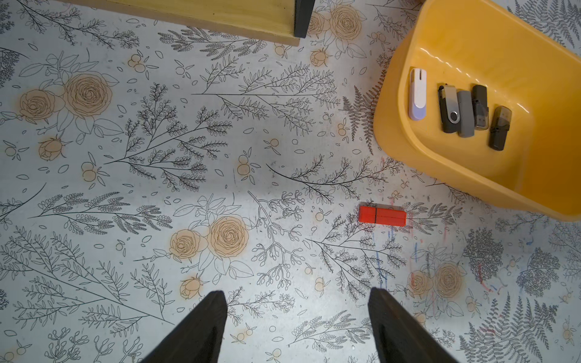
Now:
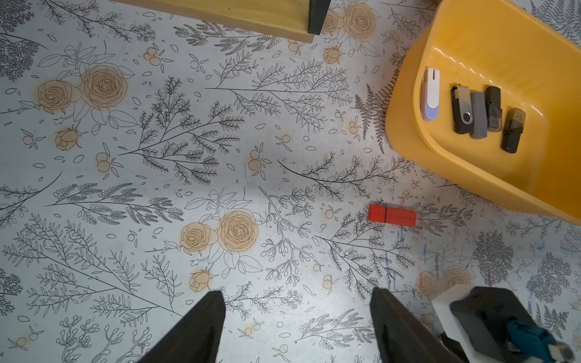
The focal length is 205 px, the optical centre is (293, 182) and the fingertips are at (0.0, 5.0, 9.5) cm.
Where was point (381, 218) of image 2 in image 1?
[371, 219]
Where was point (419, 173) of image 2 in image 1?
[409, 173]
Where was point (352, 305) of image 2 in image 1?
[345, 306]
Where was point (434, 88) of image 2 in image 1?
[421, 88]
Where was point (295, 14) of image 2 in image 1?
[280, 17]
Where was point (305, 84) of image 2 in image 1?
[292, 88]
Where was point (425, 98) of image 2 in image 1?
[412, 99]
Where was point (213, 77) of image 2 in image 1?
[199, 83]
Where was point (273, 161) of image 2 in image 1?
[262, 166]
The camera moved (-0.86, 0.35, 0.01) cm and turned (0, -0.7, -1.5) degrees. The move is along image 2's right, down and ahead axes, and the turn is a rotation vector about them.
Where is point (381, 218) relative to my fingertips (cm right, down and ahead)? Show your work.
In image 1: (371, 219)
Lens distortion: small
Without the rotation = (371, 219) rotated by (0, 0.7, 1.5) degrees = (373, 221)
Parallax in x = 373 - 381 = -8 px, too small to triangulate
Depth by eye: about 22.5 cm
Right of the camera: about 9.6 cm
Down from the camera: about 3.7 cm
From the fingertips = (right, down, depth) - fingertips = (9.6, 3.7, 22.5) - (0.0, 5.0, 9.5) = (9.6, -1.3, 13.0) cm
Between the fingers? no
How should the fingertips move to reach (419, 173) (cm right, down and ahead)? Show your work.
In image 1: (409, 173)
Lens distortion: small
Without the rotation = (409, 173) rotated by (0, 0.7, 1.5) degrees = (413, 176)
Parallax in x = 413 - 419 = -6 px, too small to triangulate
Depth by eye: about 24.5 cm
Right of the camera = (x - centre x) * depth / focal length = (419 - 293) * 24.5 / 205 = 15.1 cm
Down from the camera = (y - centre y) * depth / focal length = (173 - 182) * 24.5 / 205 = -1.1 cm
From the fingertips = (right, down, depth) - fingertips = (15.1, -1.1, 24.5) - (0.0, 5.0, 9.5) = (15.1, -6.1, 15.0) cm
Between the fingers? no
